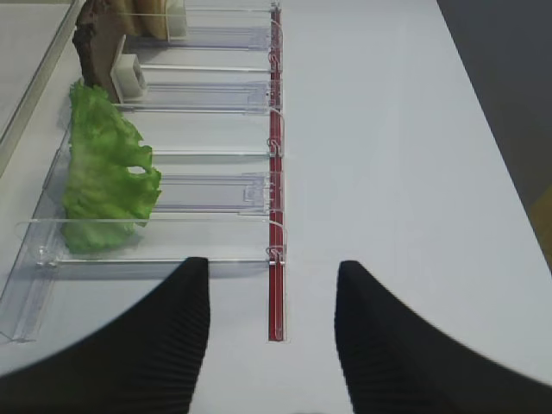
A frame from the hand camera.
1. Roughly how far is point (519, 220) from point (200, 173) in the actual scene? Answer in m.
0.264m
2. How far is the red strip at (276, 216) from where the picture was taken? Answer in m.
0.335m
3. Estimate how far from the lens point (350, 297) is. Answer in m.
0.102m
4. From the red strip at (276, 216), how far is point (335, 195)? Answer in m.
0.054m
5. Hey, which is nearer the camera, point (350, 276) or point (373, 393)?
point (373, 393)
